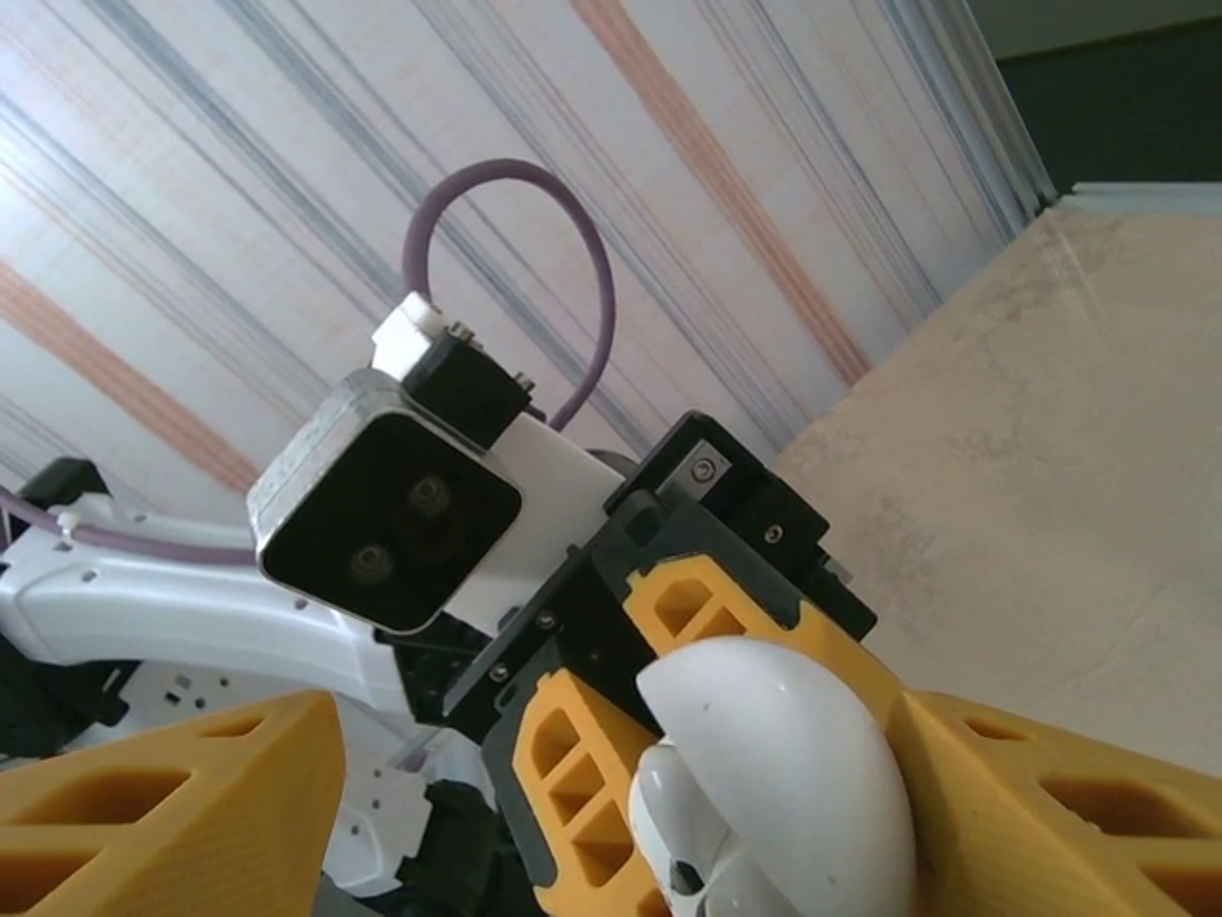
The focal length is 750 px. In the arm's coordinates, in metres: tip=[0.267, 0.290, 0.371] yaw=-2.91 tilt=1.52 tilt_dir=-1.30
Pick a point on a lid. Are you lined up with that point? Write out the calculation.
Lid: at (783, 765)
Where the gripper would land if it went straight down: (673, 779)
Offset right in the picture ≈ 0.018 m
Offset up in the picture ≈ -0.008 m
Picture right, in the arm's axes = (cos(yaw), sin(yaw)) = (cos(-2.91), sin(-2.91)) = (-0.973, -0.230)
Picture up, in the arm's axes = (-sin(yaw), cos(yaw)) = (0.230, -0.973)
Move = offset right × picture right + offset up × picture up = 0.018 × (-0.973, -0.230) + (-0.008) × (0.230, -0.973) = (-0.019, 0.004) m
New position = tip + move = (0.267, 0.290) + (-0.019, 0.004) = (0.248, 0.294) m
Distance to move = √((-0.019)² + 0.004²) = 0.019 m
Lined up (within 0.02 m)? 0.019 < 0.02, so yes
